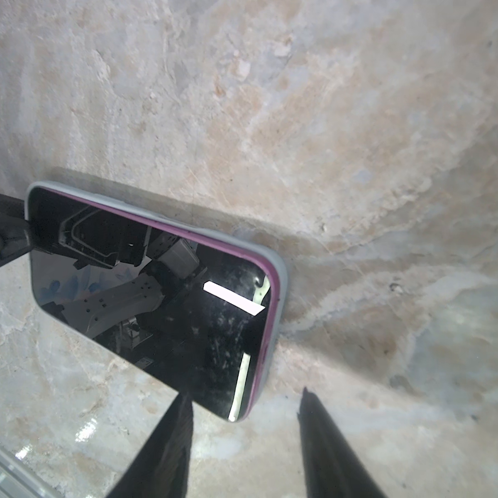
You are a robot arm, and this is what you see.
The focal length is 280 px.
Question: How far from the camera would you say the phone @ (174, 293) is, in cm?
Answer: Roughly 12.6 centimetres.

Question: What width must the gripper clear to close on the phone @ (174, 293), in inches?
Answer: It's about 2.9 inches across.

